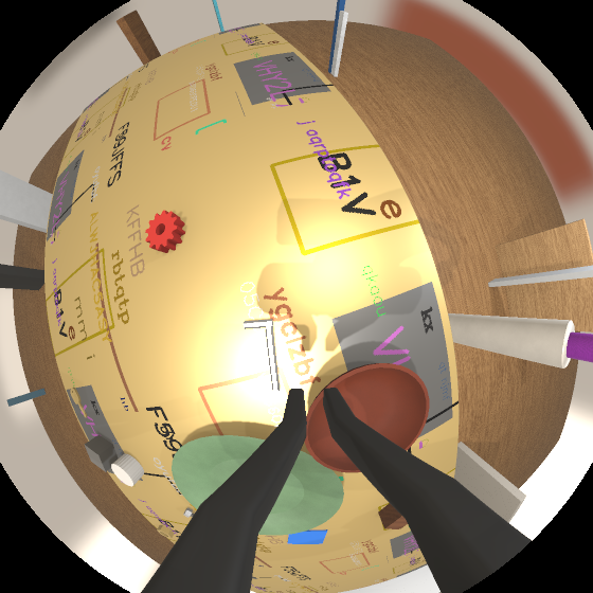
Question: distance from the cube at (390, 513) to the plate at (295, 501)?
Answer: Straight line: 4.7 inches.

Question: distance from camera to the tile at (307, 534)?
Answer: 5.8 inches, roughly.

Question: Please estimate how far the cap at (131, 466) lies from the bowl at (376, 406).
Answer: Close to 11.5 inches.

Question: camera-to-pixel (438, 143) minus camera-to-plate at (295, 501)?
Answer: 39.0 inches.

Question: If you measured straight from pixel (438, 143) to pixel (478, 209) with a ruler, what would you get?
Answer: The distance is about 24.9 inches.

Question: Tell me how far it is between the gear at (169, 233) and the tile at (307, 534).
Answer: approx 14.9 inches

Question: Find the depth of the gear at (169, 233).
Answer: Maybe 5.7 inches.

